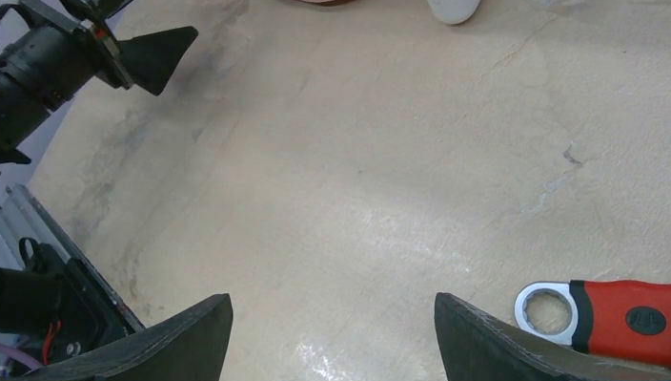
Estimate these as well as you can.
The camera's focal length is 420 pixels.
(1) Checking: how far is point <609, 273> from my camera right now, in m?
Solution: 0.204
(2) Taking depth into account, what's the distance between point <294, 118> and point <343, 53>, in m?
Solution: 0.070
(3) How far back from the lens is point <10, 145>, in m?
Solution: 0.340
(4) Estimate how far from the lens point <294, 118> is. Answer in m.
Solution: 0.360
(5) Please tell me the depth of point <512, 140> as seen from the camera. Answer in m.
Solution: 0.252
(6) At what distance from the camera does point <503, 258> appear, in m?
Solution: 0.233
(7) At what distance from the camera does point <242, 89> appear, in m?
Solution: 0.414
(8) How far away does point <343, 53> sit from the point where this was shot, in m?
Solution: 0.354
